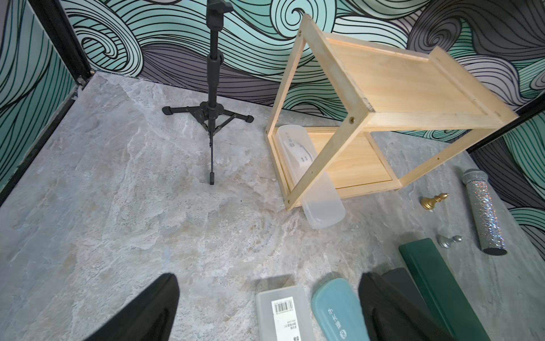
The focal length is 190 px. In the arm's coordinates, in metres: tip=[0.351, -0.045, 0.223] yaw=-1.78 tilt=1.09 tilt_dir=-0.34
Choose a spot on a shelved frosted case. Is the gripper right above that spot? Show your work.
Shelved frosted case: pixel (324, 202)
Spot straight below the gripper: (231, 304)
Offset right in the image ≈ 0.147 m
Offset up in the image ≈ 0.145 m
Image right, in the arm's axes = (cos(yaw), sin(yaw)) = (cos(-1.78), sin(-1.78)) = (-0.208, -0.978)
Image up, in the arm's axes = (-sin(yaw), cos(yaw)) = (0.978, -0.208)
Move = offset right * image right + offset up * image up = 0.147 * (-0.208, -0.978) + 0.145 * (0.978, -0.208) = (0.111, -0.174) m
New position = tip + move = (0.351, -0.045) + (0.111, -0.174) = (0.462, -0.219) m
Distance to move = sqrt(0.111^2 + (-0.174)^2) = 0.206 m
Lined up (within 0.02 m)? 0.206 >= 0.02, so no
